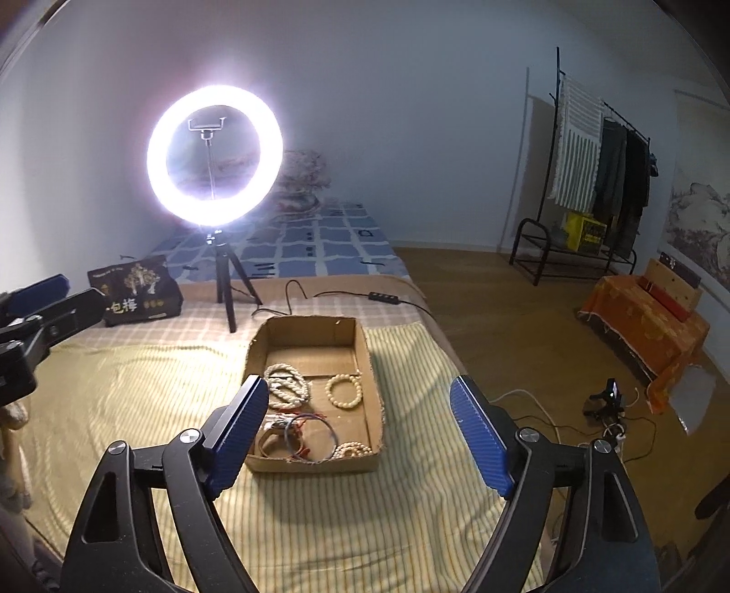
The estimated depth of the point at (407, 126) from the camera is 4.9 ft.
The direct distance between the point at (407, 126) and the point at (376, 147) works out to 0.8 ft.
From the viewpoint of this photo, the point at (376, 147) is 5.1 ft away.
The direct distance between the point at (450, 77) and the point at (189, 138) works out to 5.8 ft.
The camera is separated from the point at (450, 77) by 4.3 ft.
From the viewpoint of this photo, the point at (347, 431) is 1.2 ft away.
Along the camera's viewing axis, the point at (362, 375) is 1.4 ft out.
